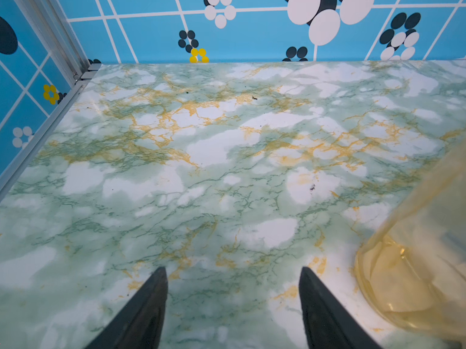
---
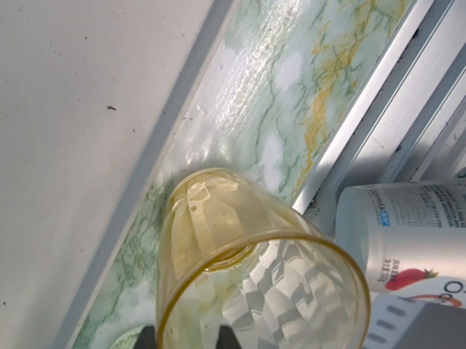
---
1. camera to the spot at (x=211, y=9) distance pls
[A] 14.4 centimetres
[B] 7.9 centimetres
[A] 14.4 centimetres
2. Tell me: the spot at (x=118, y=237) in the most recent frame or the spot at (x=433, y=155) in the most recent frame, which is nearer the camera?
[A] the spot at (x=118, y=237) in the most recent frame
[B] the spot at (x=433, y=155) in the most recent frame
[A] the spot at (x=118, y=237) in the most recent frame
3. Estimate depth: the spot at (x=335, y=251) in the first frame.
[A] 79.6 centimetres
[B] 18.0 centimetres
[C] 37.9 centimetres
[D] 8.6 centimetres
[B] 18.0 centimetres
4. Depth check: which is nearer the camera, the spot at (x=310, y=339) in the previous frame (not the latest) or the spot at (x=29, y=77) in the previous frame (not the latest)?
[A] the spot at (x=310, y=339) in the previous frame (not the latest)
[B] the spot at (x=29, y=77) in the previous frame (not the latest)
[A] the spot at (x=310, y=339) in the previous frame (not the latest)
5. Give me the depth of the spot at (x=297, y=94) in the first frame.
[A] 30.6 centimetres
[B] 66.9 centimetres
[A] 30.6 centimetres
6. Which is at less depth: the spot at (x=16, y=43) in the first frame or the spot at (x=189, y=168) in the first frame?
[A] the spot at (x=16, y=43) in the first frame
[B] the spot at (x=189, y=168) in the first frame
[B] the spot at (x=189, y=168) in the first frame
